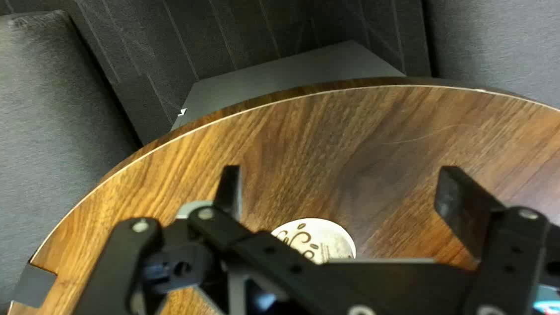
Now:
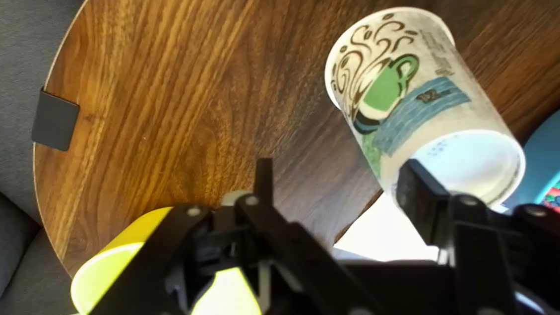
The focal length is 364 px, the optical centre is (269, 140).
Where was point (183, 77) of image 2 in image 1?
hidden
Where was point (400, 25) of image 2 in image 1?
[308, 237]
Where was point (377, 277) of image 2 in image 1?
on the gripper
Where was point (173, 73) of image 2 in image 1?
hidden
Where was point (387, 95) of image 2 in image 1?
hidden
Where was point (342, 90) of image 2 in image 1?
hidden
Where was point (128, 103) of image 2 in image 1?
hidden
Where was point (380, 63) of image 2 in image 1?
hidden
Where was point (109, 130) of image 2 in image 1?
[80, 292]
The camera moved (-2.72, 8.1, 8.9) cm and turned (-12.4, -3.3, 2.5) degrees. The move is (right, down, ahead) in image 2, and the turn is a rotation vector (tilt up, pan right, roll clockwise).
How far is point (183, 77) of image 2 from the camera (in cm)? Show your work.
Match in image 1: hidden, so can't triangulate
Depth ≈ 26.0 cm
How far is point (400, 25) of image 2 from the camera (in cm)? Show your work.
Match in image 1: (308, 237)
Lens distortion: small
With the camera's turn undone = (308, 237) rotated by (12.4, 3.3, -2.5) degrees = (330, 154)
Shift in y = 154 - 25 = 129 px
Pixels from centre = 154 - 140 = 14 px
Depth = (focal length · move down - pixels from centre · move ahead) / shift = (364 · 8.1 - 14 · 8.9) / 129 = (2948.4 - 124.6) / 129 = 2823.8 / 129 = 21.9 cm
